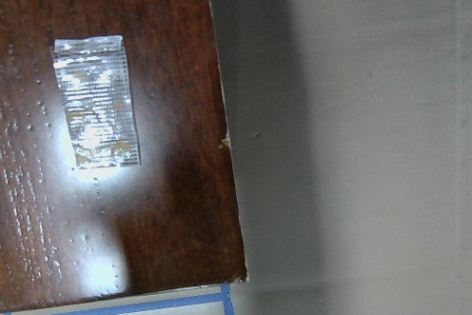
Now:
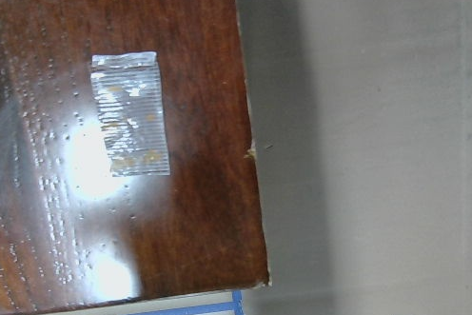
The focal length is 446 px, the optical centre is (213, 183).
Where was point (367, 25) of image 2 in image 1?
[358, 7]
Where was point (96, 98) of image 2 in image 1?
[60, 86]
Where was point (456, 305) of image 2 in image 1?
[449, 295]
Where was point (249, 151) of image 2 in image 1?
[224, 141]
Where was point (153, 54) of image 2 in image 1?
[119, 38]
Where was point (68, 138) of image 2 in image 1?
[32, 128]
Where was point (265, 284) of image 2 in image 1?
[243, 279]
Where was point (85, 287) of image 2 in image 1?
[54, 285]
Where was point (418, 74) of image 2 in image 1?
[411, 59]
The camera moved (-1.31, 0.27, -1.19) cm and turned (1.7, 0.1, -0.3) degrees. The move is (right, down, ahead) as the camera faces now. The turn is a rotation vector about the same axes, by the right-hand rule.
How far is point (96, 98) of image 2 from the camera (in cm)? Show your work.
In image 1: (60, 86)
Lens distortion: small
With the camera's turn undone = (60, 86) rotated by (-1.7, -0.1, 0.3) degrees = (61, 99)
Shift in x = 61 - 96 = -35 px
Pixels from centre = 61 - 213 = -152 px
Depth = (focal length * move right - pixels from centre * move ahead) / shift = (446 * (-1.31) - (-152) * (-1.19)) / (-35) = (-584.26 - 180.88) / (-35) = -765.14 / (-35) = 21.9 cm
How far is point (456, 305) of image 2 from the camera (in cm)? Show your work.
In image 1: (449, 295)
Lens distortion: small
With the camera's turn undone = (449, 295) rotated by (-1.7, -0.1, 0.3) degrees = (449, 310)
Shift in x = 449 - 456 = -7 px, too small to triangulate
Depth ~ 46.9 cm
